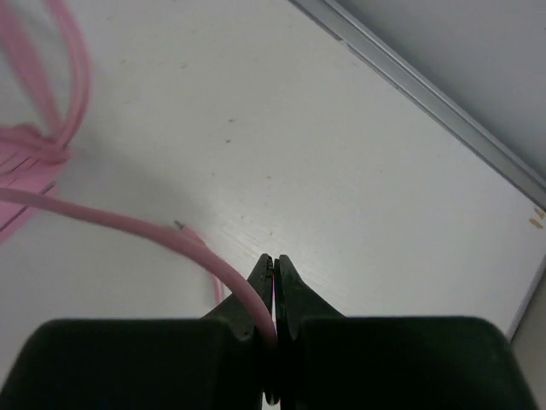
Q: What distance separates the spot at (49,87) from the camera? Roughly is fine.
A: That's 38 cm.
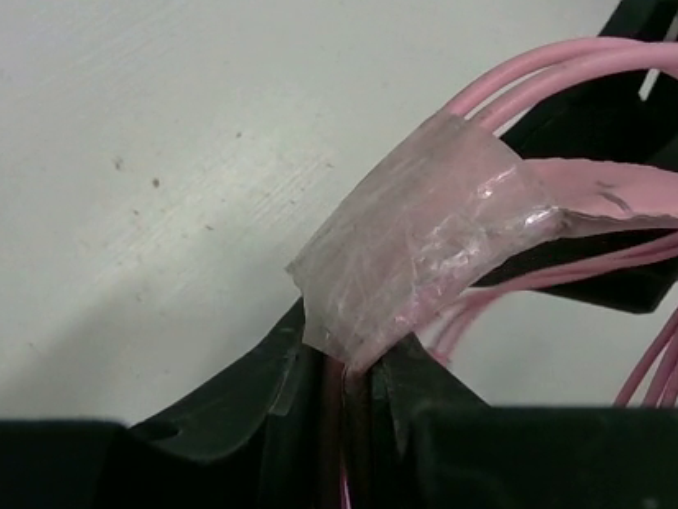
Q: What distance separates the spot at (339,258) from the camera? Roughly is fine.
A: That's 12 cm.
